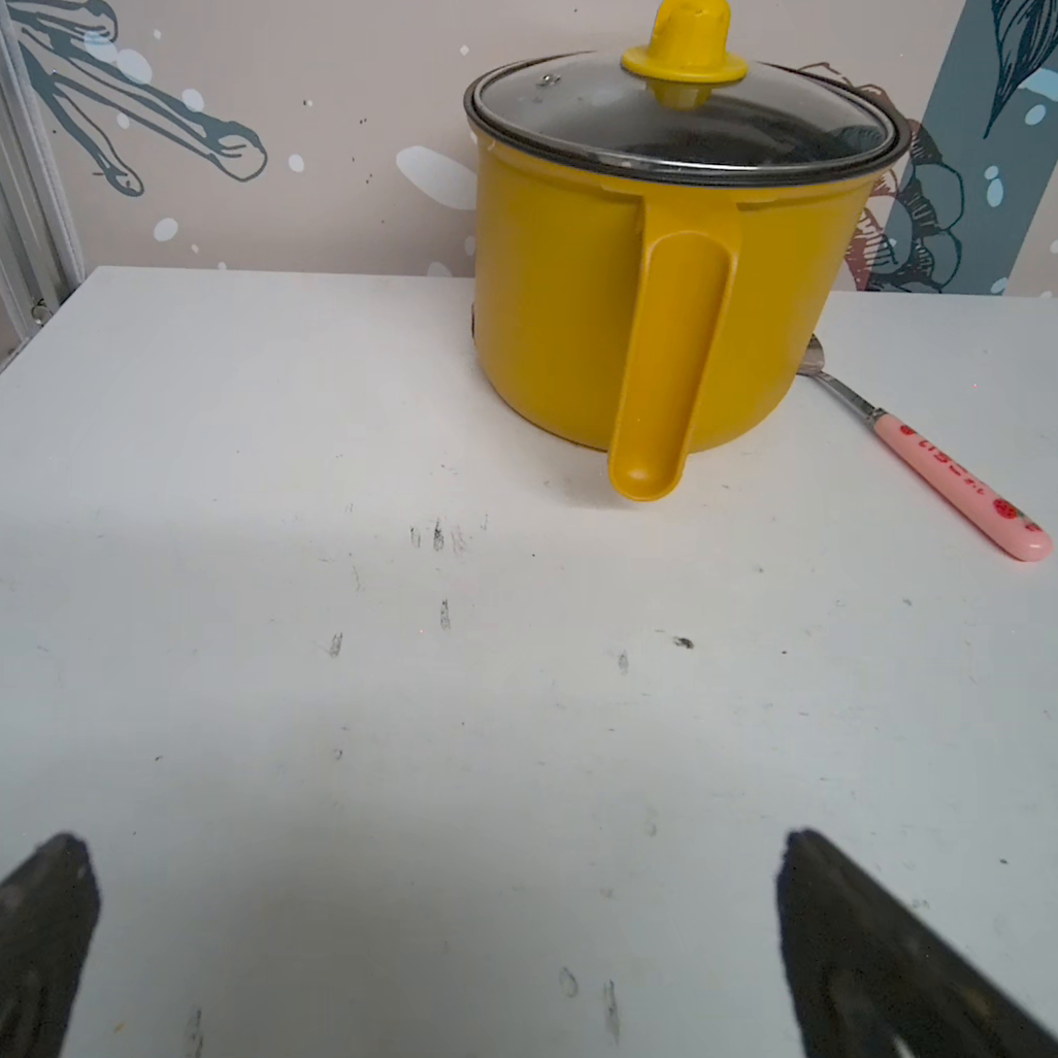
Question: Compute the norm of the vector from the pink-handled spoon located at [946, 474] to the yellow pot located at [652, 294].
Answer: around 6.7 inches

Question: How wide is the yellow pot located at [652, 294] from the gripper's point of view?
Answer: around 6.3 inches

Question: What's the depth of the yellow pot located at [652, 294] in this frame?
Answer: around 8.7 inches

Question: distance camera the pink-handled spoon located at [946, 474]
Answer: around 11.5 inches

